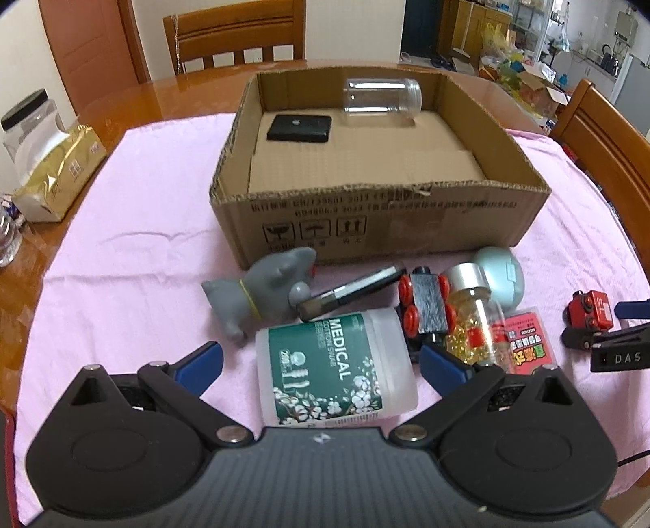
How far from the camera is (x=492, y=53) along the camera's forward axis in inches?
93.44

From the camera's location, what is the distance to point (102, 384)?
0.226 feet

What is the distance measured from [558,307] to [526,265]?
52 millimetres

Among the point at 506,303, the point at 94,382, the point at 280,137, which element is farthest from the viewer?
the point at 280,137

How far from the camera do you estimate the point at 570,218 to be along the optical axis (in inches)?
10.49

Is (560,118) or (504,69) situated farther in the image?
(504,69)

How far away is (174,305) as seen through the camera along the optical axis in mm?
215

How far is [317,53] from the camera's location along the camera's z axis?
1630 millimetres

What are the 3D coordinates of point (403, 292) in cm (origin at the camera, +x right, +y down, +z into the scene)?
(4.9, 1.2, 17.7)

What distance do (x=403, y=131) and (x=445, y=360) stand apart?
297 millimetres

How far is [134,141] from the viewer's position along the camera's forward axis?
0.349 meters

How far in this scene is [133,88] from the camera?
0.494m

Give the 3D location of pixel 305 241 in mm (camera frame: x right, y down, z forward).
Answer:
(-11, -22, 209)

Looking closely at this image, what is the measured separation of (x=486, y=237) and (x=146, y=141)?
43.1cm

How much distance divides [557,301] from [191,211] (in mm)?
357

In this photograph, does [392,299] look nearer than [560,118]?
Yes

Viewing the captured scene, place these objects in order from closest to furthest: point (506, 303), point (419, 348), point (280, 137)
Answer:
point (419, 348) → point (506, 303) → point (280, 137)

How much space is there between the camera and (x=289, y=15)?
57.7 cm

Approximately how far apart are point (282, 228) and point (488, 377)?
15.2 cm

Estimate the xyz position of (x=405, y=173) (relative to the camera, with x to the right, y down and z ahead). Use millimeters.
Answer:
(80, -95, 271)

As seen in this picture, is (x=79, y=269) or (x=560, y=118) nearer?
(x=79, y=269)

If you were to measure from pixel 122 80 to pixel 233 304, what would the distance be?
2.097 m

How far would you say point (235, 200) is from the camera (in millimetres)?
170
